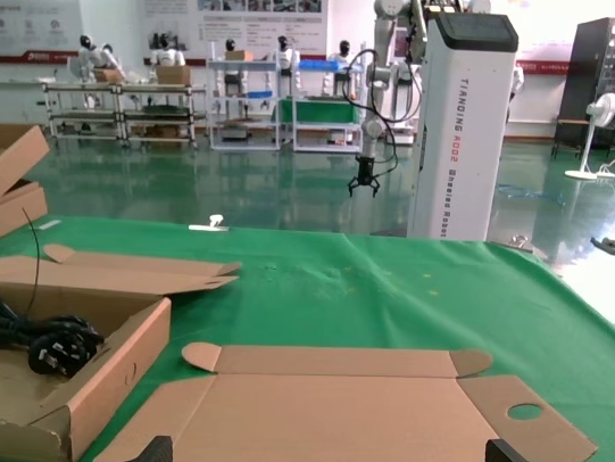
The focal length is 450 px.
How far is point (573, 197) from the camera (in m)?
3.867
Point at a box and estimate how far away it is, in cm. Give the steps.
Location: (356, 427)
Endpoints: (130, 422), (581, 433)
Span in pixels = √((581 − 130)² + (433 − 422)²) = 451 px
Real span ≈ 34.0 cm
Depth = focal length × real span ÷ span in pixels = 450 × 34.0 ÷ 451 = 33.9 cm
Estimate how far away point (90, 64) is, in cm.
560.4
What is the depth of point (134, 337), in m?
0.385
